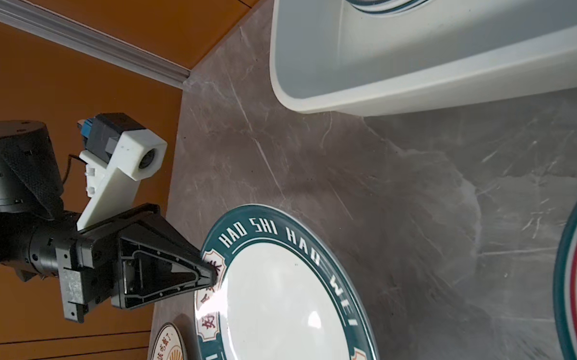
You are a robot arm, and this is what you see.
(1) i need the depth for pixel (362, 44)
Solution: 34 centimetres
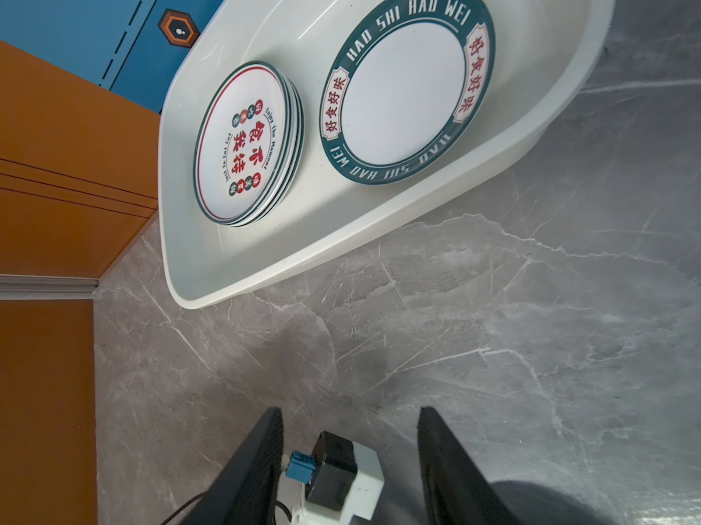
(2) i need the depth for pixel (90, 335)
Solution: 77 centimetres
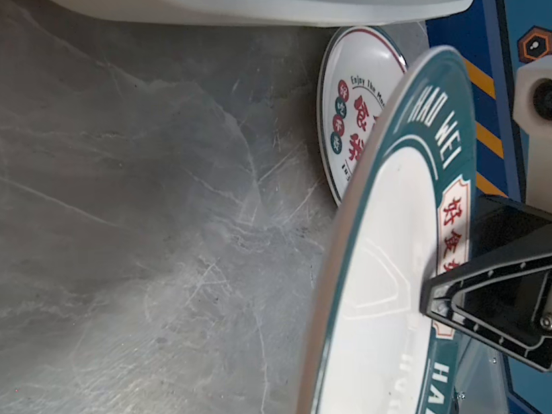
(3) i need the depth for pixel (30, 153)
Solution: 22 centimetres
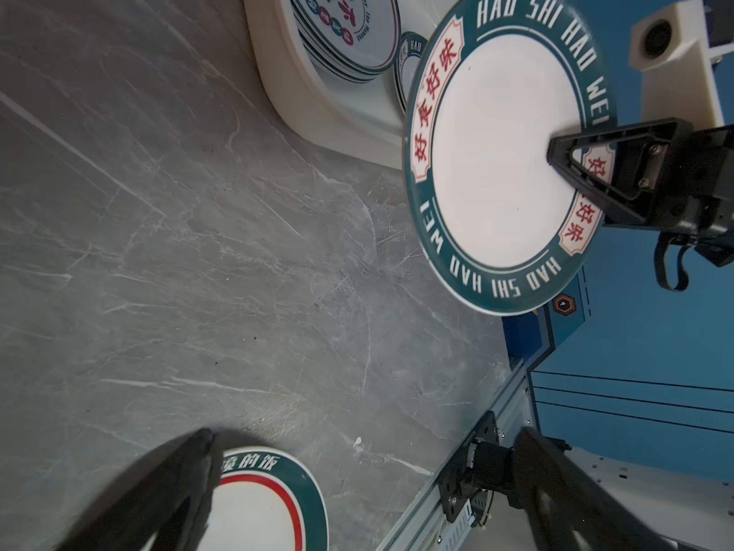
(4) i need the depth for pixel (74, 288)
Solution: 20 centimetres
